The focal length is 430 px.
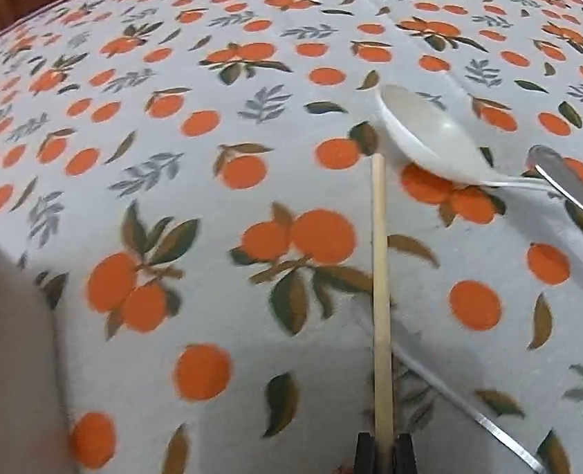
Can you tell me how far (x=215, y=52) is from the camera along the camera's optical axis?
0.276 meters

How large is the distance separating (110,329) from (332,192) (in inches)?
4.23

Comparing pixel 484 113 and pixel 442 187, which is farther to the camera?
pixel 484 113

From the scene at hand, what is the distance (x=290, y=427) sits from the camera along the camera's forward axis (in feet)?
0.414

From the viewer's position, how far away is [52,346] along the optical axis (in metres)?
0.150

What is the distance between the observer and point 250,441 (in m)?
0.125

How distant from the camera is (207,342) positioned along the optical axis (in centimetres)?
14.7

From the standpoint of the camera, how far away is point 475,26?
0.955 ft

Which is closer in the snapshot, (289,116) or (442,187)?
(442,187)

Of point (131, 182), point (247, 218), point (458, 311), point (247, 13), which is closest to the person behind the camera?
point (458, 311)

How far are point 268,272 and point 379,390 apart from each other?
0.201 ft

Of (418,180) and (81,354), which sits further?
(418,180)

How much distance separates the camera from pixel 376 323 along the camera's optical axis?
14.5 cm

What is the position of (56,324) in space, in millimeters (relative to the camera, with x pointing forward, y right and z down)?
(160, -102, 30)

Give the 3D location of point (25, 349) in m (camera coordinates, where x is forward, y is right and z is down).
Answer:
(0.127, -0.097, 0.031)

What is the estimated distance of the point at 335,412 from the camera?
0.127 meters

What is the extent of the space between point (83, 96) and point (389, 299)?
0.843 ft

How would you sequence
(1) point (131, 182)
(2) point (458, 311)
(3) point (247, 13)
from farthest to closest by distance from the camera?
(3) point (247, 13)
(1) point (131, 182)
(2) point (458, 311)

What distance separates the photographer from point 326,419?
0.126m

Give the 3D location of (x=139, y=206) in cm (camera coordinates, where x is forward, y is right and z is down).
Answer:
(19.2, -7.2, -1.7)

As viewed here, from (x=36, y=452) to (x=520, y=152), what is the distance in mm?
244

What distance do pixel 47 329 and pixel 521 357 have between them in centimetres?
18.3

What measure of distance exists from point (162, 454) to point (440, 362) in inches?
3.98
